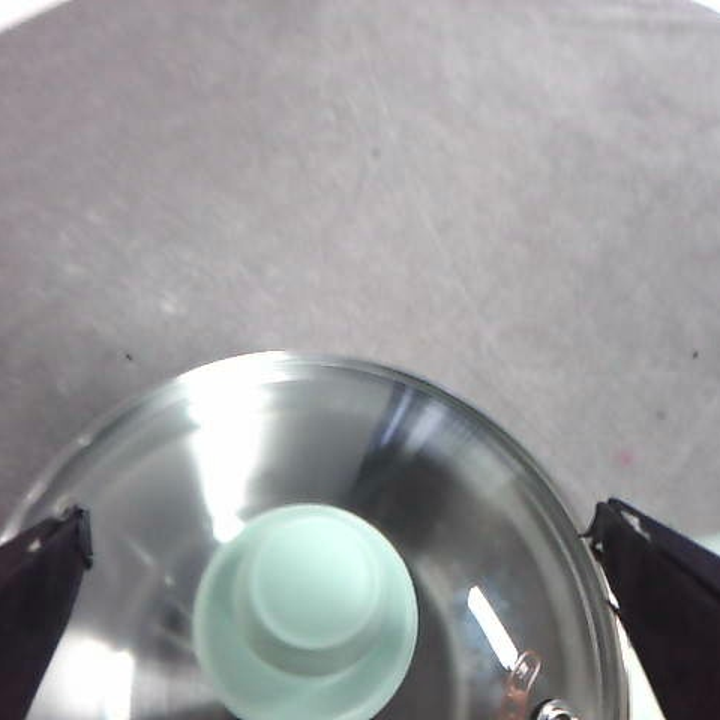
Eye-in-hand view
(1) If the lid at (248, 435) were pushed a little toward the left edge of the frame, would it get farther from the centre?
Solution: Yes.
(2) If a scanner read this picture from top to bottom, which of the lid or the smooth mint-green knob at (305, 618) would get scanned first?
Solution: The lid.
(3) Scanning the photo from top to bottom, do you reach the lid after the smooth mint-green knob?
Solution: No.
